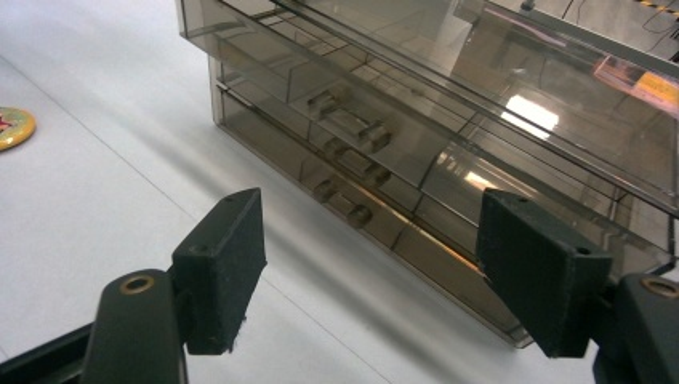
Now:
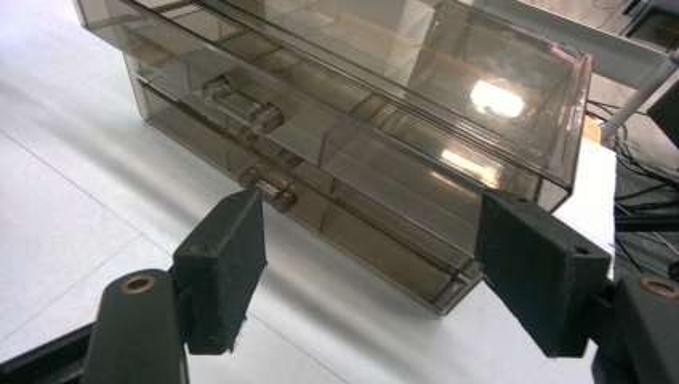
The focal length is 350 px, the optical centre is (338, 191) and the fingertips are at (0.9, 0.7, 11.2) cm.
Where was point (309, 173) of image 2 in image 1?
[393, 191]
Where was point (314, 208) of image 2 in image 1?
[390, 227]
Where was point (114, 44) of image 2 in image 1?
[208, 51]
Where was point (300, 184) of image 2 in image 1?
[377, 201]
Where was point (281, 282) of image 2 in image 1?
[353, 299]
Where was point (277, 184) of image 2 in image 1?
[353, 200]
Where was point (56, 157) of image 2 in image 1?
[136, 157]
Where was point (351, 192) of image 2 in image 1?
[435, 214]
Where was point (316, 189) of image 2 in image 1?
[393, 207]
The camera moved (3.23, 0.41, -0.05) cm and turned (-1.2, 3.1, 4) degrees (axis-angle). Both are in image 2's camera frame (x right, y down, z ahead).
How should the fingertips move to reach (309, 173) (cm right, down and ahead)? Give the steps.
Same point in image 1: (393, 191)
Lens distortion: small
Corrected for the turn = (393, 191) rotated by (1.2, -3.1, -4) degrees = (373, 181)
Parallax in x = 373 - 309 = 64 px
Pixels from centre = 373 - 338 = 35 px
Depth = (focal length · move right - pixels from centre · move ahead) / parallax = (350 · 3.23 - 35 · (-0.05)) / 64 = (1130.5 - (-1.75)) / 64 = 1132.25 / 64 = 17.7 cm
Right of the camera = (x - centre x) · depth / focal length = (309 - 338) · 17.7 / 350 = -1.5 cm
Down from the camera = (y - centre y) · depth / focal length = (173 - 191) · 17.7 / 350 = -0.9 cm
Offset = (right, down, depth) - fingertips = (-1.5, -0.9, 17.7) - (0.9, 0.7, 11.2) = (-2.4, -1.6, 6.5) cm
If I closed now, would that point be between the fingertips? no
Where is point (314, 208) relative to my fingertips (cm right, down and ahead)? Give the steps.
Same point in image 1: (390, 227)
Lens distortion: small
Corrected for the turn = (390, 227) rotated by (1.2, -3.1, -4) degrees = (373, 216)
Parallax in x = 373 - 314 = 59 px
Pixels from centre = 373 - 338 = 35 px
Depth = (focal length · move right - pixels from centre · move ahead) / parallax = (350 · 3.23 - 35 · (-0.05)) / 59 = (1130.5 - (-1.75)) / 59 = 1132.25 / 59 = 19.2 cm
Right of the camera = (x - centre x) · depth / focal length = (314 - 338) · 19.2 / 350 = -1.3 cm
Down from the camera = (y - centre y) · depth / focal length = (208 - 191) · 19.2 / 350 = 0.9 cm
Offset = (right, down, depth) - fingertips = (-1.3, 0.9, 19.2) - (0.9, 0.7, 11.2) = (-2.2, 0.2, 8.0) cm
If I closed now, would that point be between the fingertips? no
